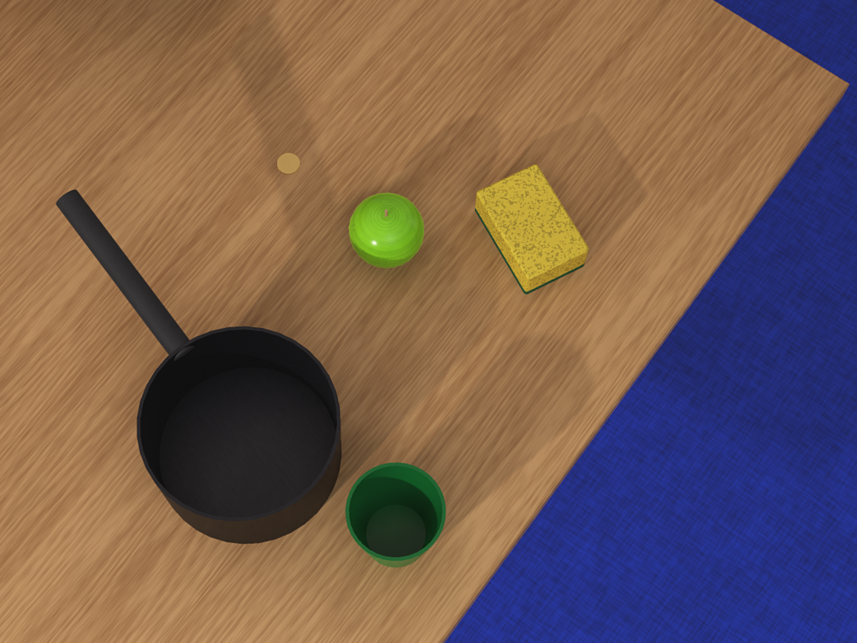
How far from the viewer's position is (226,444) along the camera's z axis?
1349mm

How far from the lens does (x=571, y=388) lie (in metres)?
1.378

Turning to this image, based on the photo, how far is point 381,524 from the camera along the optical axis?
4.351ft

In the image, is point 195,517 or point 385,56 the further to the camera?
point 385,56

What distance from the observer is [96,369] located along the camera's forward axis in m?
1.377

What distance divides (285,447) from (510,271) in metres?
0.268

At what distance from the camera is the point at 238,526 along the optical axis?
4.113 feet

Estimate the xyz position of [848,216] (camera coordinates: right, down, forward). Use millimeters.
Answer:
(638, -160, 2298)

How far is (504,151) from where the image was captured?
1.464 meters

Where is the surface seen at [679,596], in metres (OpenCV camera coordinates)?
(0.346, 0.378, 2.085)

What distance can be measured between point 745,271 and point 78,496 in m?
1.236

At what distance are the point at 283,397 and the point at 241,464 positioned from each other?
2.83 inches

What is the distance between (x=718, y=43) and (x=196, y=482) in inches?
26.43

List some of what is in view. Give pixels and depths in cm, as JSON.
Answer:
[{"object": "coin", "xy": [288, 163], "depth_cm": 145.3}, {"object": "pot", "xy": [227, 414], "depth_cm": 136.0}]

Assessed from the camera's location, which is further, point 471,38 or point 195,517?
point 471,38

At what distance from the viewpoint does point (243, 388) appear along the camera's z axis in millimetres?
1369

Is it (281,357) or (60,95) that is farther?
(60,95)

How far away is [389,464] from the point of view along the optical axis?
1261mm
